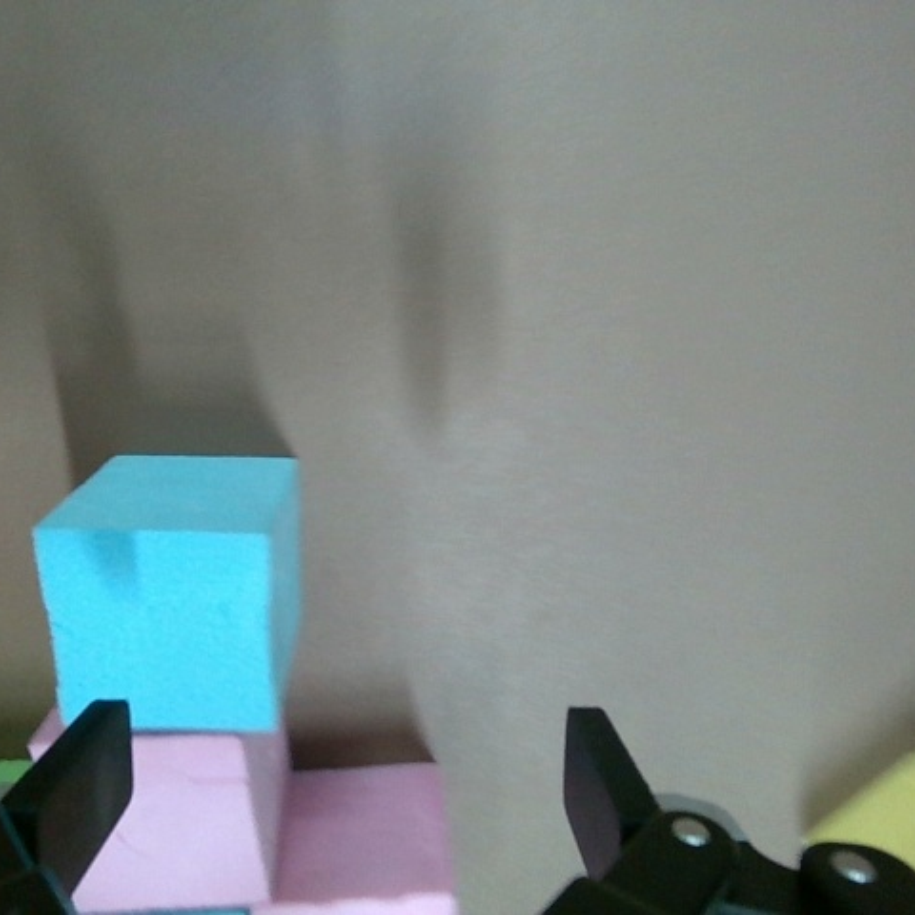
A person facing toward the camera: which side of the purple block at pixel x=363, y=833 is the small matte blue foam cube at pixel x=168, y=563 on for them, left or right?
right
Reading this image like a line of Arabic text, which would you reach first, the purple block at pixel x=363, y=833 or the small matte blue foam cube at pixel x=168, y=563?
the purple block
